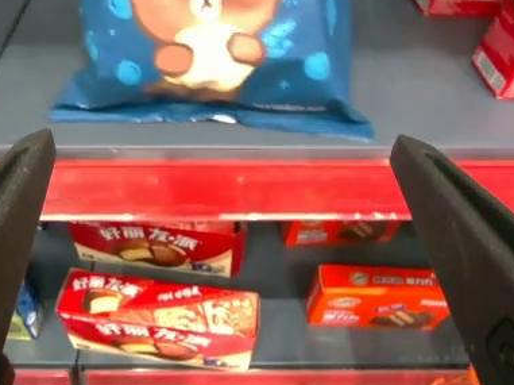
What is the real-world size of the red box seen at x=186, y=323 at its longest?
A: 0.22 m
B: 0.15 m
A
